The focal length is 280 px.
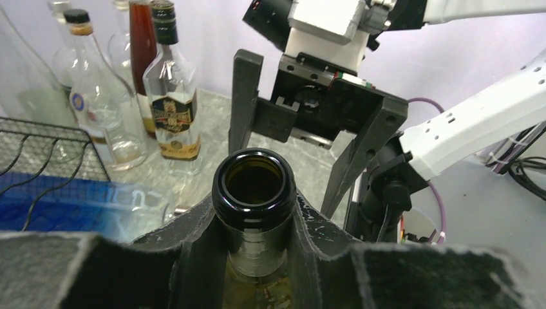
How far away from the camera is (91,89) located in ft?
1.338

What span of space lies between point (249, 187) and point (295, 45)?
0.143 metres

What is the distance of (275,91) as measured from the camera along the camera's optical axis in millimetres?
248

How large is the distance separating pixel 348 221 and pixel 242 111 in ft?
1.057

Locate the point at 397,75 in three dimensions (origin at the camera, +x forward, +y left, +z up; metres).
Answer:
(0.604, -0.274, 0.176)

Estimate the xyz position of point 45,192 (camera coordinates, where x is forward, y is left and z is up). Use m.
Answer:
(0.357, 0.295, -0.047)

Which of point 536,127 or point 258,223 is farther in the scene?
point 536,127

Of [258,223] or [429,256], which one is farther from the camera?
[258,223]

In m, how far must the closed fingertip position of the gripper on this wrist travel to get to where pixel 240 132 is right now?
0.094

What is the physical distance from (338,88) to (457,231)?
41.7cm

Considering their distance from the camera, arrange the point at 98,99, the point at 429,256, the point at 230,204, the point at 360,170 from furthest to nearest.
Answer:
the point at 98,99 → the point at 360,170 → the point at 230,204 → the point at 429,256

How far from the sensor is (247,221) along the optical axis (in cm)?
9.1

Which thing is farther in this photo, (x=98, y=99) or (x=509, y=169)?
(x=509, y=169)

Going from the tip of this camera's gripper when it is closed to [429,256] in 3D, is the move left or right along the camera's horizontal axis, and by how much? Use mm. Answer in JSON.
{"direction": "right", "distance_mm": 25}

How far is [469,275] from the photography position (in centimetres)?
3.2

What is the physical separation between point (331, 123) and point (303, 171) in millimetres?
306

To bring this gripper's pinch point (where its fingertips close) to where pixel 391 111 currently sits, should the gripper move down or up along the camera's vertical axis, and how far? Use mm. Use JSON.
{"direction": "up", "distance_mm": 50}

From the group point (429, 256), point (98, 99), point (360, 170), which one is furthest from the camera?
point (98, 99)

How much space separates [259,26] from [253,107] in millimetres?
101

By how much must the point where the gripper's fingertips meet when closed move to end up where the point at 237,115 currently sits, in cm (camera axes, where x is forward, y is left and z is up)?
(8.0, 2.3, 5.1)

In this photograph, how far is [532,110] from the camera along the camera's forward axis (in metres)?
0.289

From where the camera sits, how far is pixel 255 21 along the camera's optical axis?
27.2 centimetres

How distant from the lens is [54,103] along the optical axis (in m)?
0.443

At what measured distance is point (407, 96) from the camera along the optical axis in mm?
624

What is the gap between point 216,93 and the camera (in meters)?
0.789

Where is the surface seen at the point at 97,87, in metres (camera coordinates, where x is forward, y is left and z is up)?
(0.413, 0.262, 0.103)

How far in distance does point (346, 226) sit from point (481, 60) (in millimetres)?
421
